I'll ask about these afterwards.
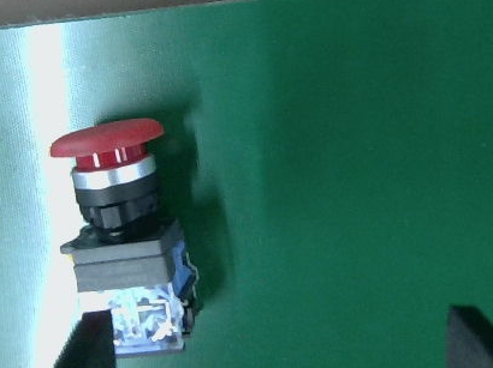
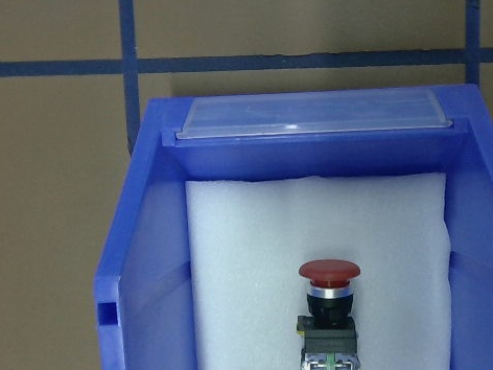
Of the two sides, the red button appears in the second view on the right.
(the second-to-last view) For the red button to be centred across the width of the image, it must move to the right.
